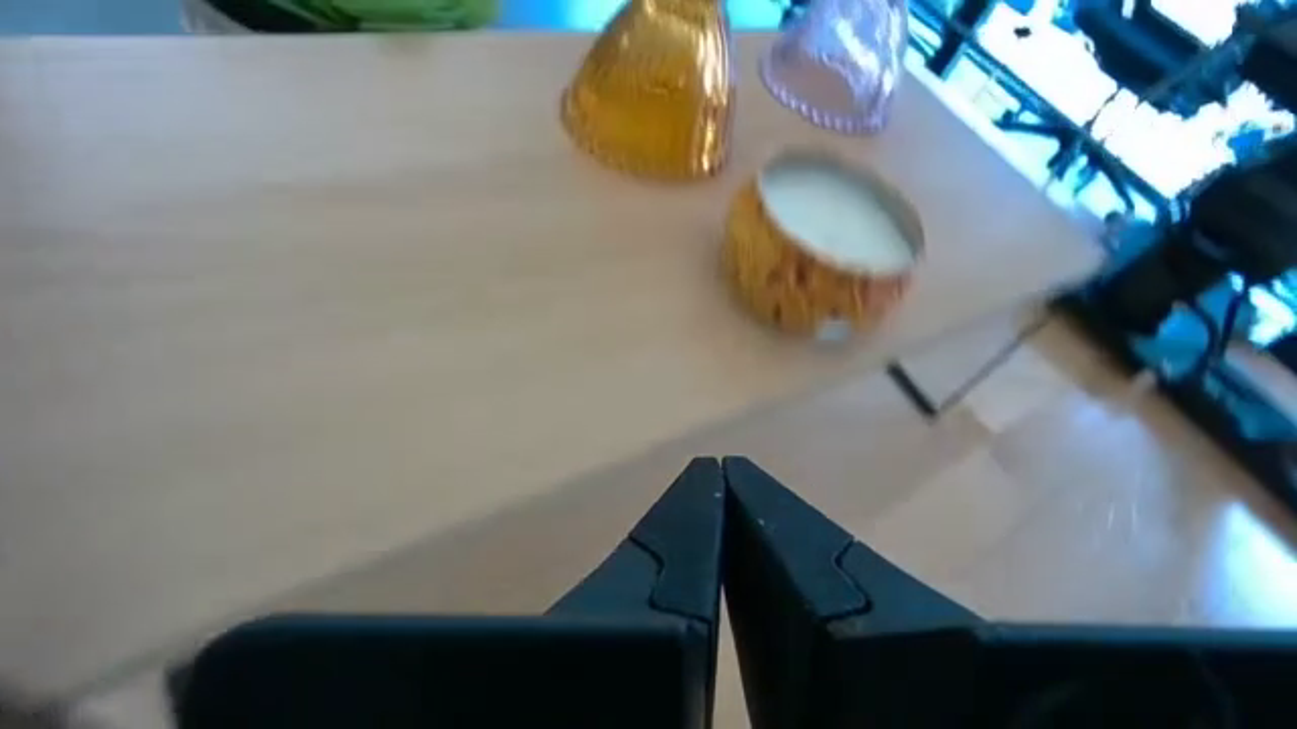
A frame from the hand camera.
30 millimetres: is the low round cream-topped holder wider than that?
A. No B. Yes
B.
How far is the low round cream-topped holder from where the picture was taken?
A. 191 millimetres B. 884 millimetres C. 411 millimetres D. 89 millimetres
A.
